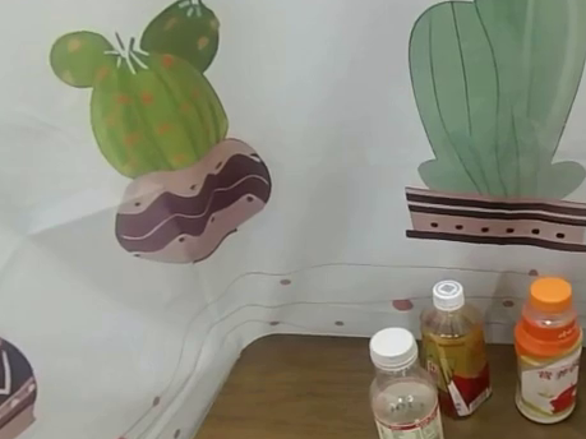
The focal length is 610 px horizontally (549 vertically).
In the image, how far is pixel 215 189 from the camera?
0.653m

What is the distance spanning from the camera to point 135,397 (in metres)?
0.638

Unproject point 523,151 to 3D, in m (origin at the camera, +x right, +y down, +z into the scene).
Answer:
(0.206, -0.070, 0.530)

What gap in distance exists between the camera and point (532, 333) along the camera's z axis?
55.0cm

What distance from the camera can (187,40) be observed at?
545 mm

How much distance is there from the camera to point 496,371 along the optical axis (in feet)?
2.241

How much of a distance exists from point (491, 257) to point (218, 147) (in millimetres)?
300

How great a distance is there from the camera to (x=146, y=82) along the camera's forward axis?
54.6 centimetres

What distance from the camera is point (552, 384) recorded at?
1.837ft

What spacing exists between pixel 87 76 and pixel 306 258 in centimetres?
29.7

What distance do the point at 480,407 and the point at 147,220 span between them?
405 millimetres

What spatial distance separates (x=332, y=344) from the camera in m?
0.804

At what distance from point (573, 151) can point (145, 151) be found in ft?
1.231

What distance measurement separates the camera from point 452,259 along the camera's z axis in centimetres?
64.9

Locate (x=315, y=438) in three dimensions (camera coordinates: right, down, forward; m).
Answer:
(0.024, 0.267, 0.670)

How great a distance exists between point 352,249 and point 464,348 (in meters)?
0.178

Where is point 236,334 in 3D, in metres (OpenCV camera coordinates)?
(-0.067, 0.162, 0.805)
